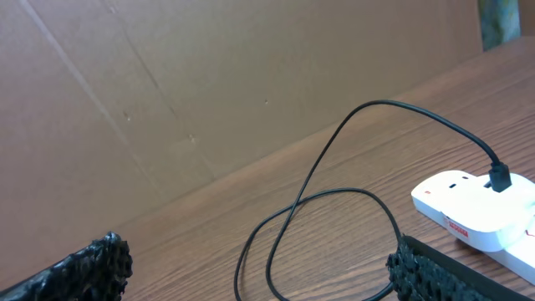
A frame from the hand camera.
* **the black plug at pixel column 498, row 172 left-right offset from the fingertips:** Right 19.4 centimetres.
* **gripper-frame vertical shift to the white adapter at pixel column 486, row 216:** Down 6.8 centimetres.
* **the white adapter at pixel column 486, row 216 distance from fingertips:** 21.7 centimetres.
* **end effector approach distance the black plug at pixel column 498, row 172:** 12.5 centimetres.
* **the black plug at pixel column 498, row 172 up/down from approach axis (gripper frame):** Down 3.9 centimetres.
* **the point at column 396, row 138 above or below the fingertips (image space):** Above.
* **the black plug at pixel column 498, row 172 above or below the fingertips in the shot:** Above.
